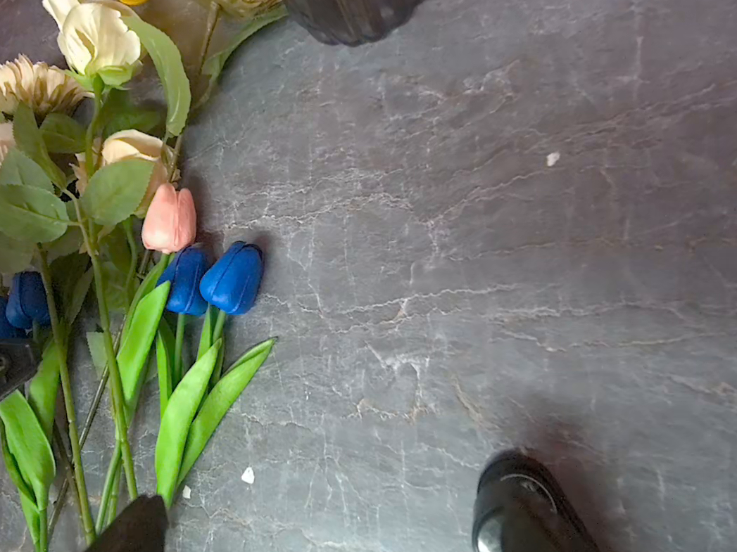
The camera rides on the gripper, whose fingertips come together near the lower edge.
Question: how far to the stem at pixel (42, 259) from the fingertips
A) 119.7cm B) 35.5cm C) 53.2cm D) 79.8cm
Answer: B

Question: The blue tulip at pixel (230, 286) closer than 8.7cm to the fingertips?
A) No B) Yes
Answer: A

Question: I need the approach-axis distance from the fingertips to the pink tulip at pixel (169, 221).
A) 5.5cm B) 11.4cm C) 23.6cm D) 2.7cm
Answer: C

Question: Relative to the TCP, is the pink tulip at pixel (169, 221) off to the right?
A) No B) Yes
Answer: A

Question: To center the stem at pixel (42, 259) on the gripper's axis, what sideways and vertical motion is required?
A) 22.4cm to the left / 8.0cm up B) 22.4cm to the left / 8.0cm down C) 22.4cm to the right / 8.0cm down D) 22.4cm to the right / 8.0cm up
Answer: B

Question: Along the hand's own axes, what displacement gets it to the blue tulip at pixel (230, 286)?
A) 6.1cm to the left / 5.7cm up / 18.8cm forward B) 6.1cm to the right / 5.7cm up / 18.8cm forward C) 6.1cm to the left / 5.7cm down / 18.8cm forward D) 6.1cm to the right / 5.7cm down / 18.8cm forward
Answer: C

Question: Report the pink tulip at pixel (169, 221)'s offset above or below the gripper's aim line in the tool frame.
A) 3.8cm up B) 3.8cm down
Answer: B

